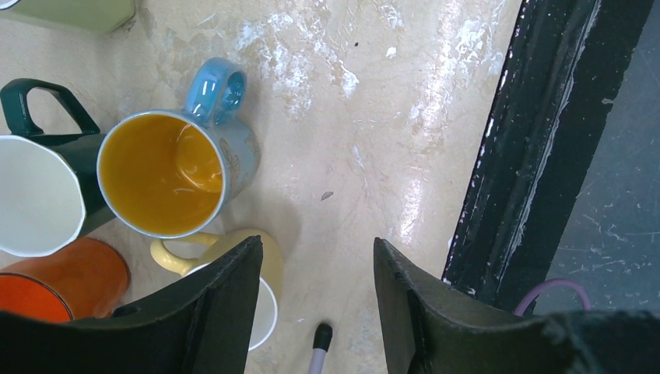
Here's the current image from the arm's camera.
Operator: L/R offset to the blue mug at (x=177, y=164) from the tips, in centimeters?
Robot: 14.0cm to the left or so.
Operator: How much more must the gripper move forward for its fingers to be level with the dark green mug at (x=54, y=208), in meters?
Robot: It's 0.060m.
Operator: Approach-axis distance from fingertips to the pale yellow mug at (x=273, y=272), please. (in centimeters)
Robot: It's 5.2cm.
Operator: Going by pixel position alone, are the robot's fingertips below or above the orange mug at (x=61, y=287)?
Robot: The robot's fingertips appear above the orange mug at (x=61, y=287) in the camera image.
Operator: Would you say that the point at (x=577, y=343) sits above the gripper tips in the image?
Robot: No.
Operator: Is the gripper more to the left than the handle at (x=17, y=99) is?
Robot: no
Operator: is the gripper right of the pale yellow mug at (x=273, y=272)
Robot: yes
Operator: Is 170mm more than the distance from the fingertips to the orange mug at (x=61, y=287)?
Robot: no
